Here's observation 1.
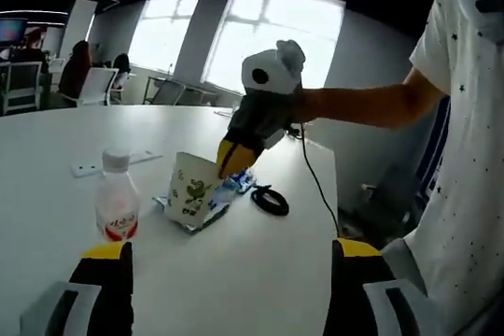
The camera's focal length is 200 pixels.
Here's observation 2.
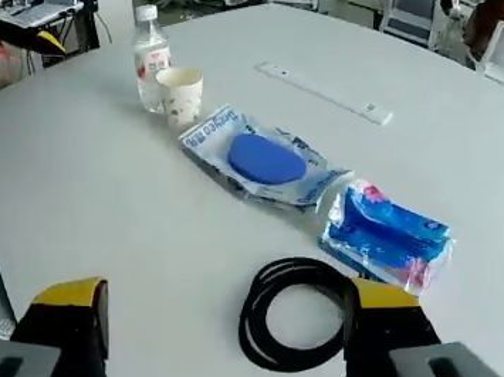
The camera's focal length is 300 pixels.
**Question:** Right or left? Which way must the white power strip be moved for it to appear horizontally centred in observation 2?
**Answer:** left

